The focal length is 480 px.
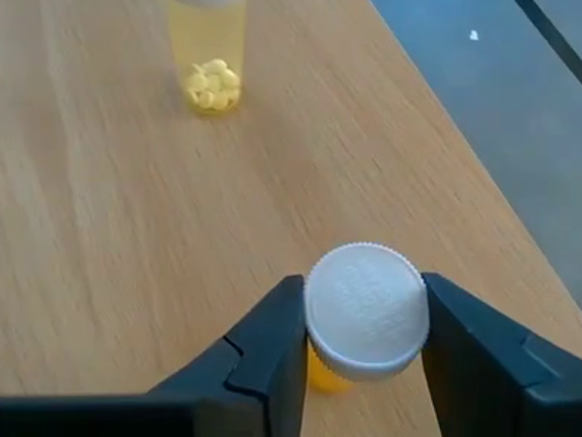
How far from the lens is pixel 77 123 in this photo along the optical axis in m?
0.17

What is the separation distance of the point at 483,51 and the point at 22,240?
1657 mm

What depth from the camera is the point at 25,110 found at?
0.567 ft

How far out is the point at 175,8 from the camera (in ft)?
0.44

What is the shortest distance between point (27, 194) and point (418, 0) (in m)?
1.69

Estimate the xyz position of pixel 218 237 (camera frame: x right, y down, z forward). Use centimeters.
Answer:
(-2.4, 0.6, 16.6)

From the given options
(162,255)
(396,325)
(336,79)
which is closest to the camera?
(396,325)

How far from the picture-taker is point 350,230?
171mm

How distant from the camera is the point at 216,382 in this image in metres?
0.06

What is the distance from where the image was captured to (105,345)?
0.15 metres

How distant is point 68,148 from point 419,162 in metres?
0.13

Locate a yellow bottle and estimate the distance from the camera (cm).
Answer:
(202, 27), 14.2 cm

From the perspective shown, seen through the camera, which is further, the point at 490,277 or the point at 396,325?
the point at 490,277

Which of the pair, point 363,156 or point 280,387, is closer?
point 280,387

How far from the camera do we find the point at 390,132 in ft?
0.61

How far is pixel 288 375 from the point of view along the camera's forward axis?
0.08 metres

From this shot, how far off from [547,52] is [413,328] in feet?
5.95

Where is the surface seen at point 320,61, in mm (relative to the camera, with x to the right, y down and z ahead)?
(12, -63, 193)
